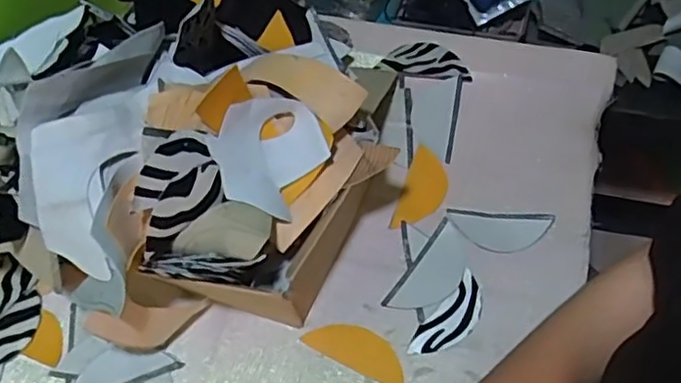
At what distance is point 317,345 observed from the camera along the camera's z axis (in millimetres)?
608

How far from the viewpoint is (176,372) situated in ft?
1.99

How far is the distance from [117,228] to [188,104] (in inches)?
4.56

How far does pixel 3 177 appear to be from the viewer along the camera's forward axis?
0.50 m

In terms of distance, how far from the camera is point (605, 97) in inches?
28.61

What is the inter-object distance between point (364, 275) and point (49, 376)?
12.10 inches

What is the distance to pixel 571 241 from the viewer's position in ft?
2.10

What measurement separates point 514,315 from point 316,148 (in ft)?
0.82

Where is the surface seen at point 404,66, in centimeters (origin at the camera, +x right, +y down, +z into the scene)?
(7.6, -14.9, 76.2)

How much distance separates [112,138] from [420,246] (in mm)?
310

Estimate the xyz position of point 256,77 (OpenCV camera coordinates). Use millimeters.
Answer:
(-75, -103, 586)

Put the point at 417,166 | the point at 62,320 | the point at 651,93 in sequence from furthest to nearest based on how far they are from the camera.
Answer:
the point at 651,93 → the point at 417,166 → the point at 62,320

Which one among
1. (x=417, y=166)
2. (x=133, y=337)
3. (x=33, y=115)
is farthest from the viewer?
(x=417, y=166)

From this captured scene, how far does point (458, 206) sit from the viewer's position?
673 millimetres

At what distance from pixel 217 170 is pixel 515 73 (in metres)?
0.39

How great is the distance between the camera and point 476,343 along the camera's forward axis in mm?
602

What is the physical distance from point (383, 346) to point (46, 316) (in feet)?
1.07

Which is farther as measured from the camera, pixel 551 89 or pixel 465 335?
pixel 551 89

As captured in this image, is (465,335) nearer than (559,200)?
Yes

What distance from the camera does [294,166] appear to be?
1.875 feet

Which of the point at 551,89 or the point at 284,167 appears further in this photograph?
the point at 551,89

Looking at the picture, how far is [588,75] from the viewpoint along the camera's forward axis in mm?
738

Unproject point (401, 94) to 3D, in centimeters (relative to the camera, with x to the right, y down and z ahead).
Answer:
(7.3, -11.5, 75.9)
